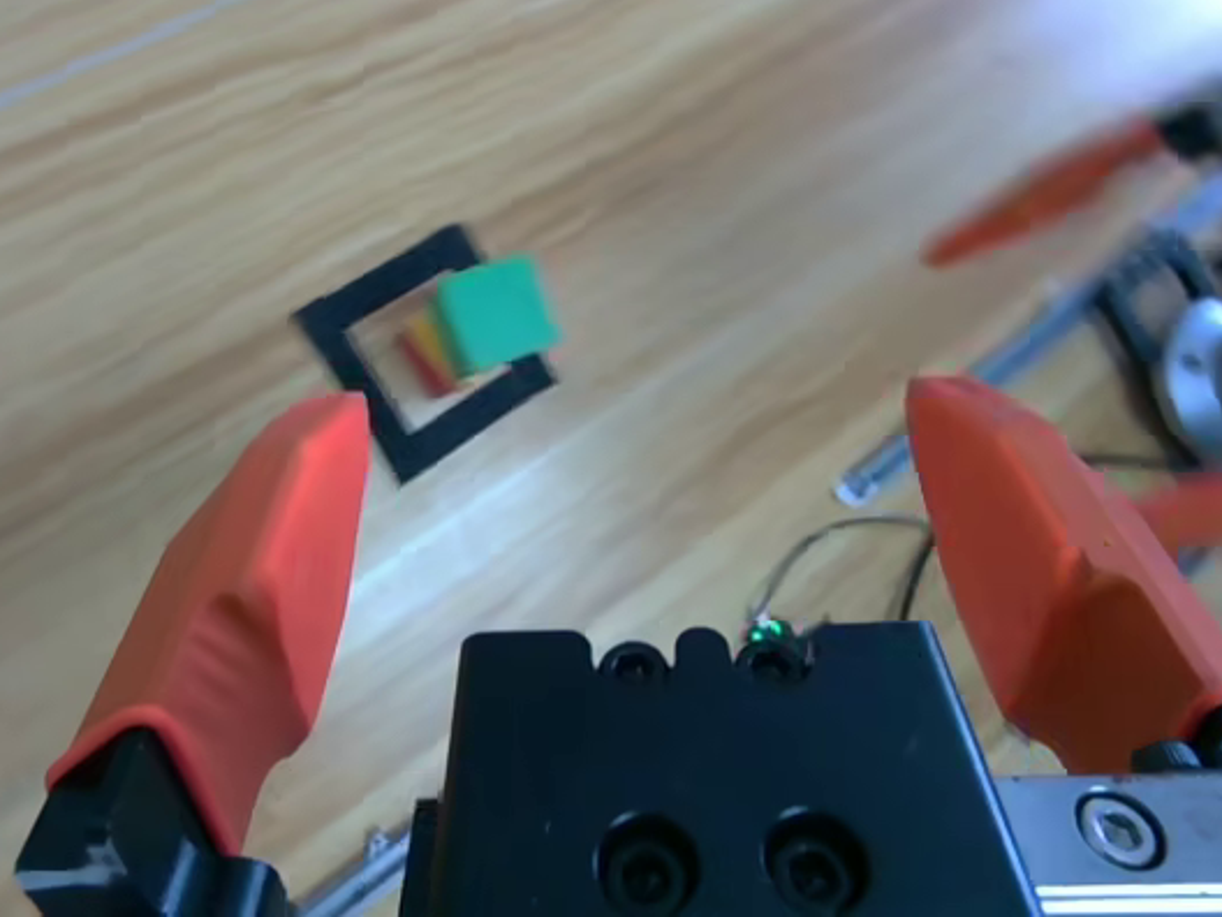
narrower than 2 centimetres, the green block? (Y/N)
=> N.
Guess how far the green block is from the lens. I need it in cm.
=> 39.1 centimetres.
